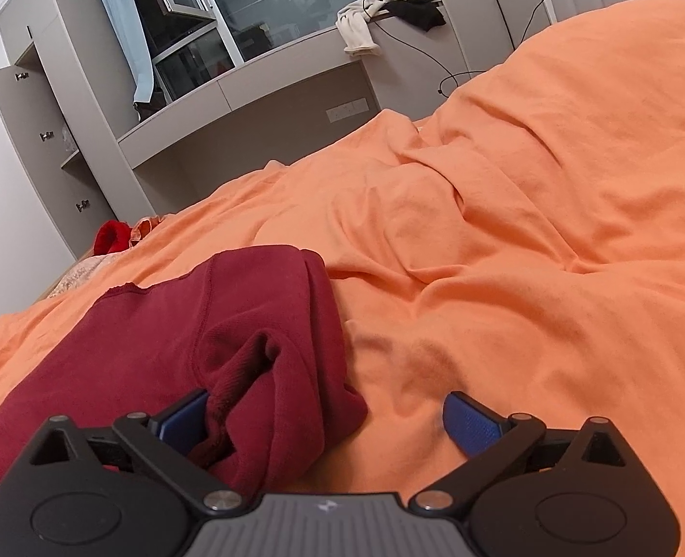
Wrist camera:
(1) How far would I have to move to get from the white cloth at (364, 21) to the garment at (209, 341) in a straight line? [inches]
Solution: about 65.6 inches
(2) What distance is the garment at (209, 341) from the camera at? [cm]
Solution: about 16.6 centimeters
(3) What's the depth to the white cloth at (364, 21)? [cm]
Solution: about 131.9 centimeters
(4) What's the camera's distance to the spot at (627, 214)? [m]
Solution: about 0.185 meters
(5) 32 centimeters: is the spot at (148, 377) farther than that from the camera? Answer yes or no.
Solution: no
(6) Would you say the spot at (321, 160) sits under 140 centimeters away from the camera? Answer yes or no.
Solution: yes
